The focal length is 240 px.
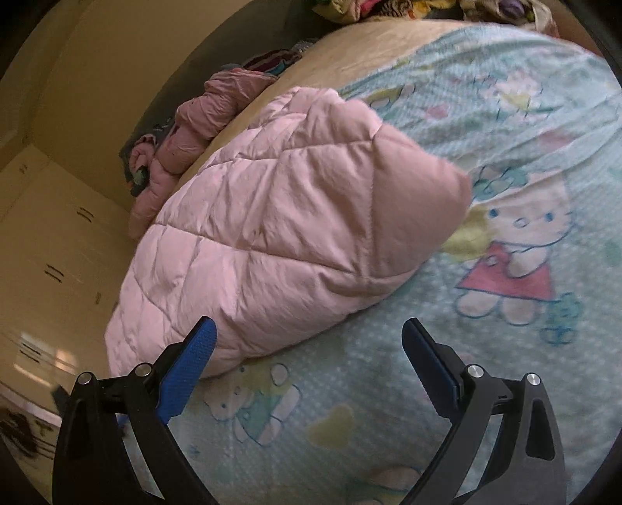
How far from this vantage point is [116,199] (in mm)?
2097

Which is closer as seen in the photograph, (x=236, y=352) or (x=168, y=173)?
(x=236, y=352)

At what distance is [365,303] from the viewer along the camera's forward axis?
0.131 m

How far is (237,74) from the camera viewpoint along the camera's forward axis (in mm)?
834

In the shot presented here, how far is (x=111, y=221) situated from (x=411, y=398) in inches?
120.94

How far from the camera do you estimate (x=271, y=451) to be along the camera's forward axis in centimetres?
12.9

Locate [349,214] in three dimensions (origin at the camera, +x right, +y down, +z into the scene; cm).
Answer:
(2.0, -2.0, 11.6)

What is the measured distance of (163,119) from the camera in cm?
137.2

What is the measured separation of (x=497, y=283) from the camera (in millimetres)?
98

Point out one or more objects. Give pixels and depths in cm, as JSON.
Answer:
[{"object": "cartoon-print blanket", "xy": [350, 388], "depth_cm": 12.5}]

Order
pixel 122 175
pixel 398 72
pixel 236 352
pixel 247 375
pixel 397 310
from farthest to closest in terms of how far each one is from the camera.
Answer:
1. pixel 122 175
2. pixel 398 72
3. pixel 247 375
4. pixel 236 352
5. pixel 397 310

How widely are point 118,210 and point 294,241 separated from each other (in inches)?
123.52

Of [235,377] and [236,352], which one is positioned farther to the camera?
[235,377]

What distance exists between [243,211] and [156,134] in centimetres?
167.4

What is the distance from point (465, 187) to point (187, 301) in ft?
0.608

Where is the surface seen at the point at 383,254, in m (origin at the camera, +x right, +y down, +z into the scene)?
(0.036, 0.000, 0.112)

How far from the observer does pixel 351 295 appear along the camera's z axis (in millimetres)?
122

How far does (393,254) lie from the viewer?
0.111 m
